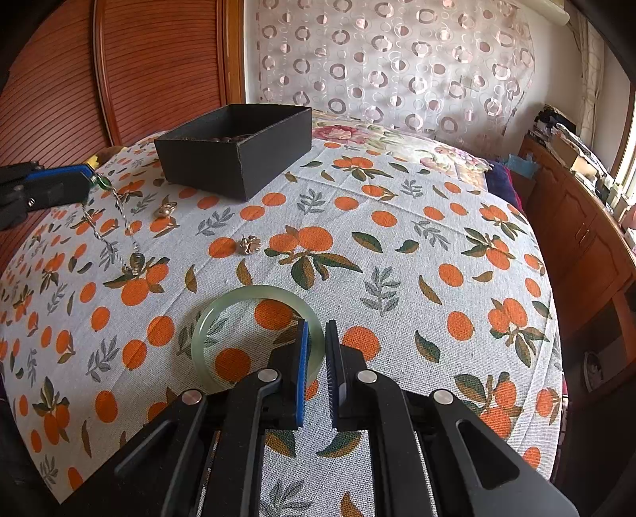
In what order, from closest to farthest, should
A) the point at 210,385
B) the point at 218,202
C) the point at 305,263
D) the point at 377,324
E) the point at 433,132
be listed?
1. the point at 210,385
2. the point at 377,324
3. the point at 305,263
4. the point at 218,202
5. the point at 433,132

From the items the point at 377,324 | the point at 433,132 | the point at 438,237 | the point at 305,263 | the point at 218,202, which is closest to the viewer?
the point at 377,324

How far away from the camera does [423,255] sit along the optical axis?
0.170 metres

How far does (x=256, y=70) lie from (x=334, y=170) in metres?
2.261

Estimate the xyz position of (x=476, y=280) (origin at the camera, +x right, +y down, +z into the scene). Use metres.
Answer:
(0.121, 0.009, 0.157)

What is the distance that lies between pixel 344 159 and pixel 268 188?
0.103 m

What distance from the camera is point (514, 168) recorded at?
112.7 centimetres

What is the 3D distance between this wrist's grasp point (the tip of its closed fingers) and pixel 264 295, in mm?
40

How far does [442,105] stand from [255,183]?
6.492 feet

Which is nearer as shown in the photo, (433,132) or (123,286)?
(123,286)

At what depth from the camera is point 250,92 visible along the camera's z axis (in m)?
1.826

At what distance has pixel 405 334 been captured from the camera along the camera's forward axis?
0.130 metres

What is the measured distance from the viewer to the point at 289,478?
8.0 centimetres

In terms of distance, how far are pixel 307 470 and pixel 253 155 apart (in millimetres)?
213

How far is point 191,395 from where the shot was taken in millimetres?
65

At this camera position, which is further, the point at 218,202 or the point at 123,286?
the point at 218,202

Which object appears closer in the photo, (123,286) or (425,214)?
(123,286)

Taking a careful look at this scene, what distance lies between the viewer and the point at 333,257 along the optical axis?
0.165 metres

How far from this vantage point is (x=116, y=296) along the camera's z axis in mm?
135

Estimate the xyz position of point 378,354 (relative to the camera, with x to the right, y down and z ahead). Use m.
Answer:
(0.033, 0.046, 0.123)

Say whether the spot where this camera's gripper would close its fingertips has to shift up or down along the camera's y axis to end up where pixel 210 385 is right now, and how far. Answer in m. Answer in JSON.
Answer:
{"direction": "down", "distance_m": 0.023}

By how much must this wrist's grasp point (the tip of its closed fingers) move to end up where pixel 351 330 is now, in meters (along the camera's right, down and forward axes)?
(0.018, -0.002, 0.002)

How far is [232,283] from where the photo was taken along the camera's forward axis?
5.86 inches

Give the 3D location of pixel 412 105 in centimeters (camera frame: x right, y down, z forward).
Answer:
(75.2, -128.3, 151.5)

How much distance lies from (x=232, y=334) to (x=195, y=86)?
51.05 inches

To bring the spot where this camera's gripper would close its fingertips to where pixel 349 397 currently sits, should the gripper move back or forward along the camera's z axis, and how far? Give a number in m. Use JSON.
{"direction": "back", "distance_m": 0.055}
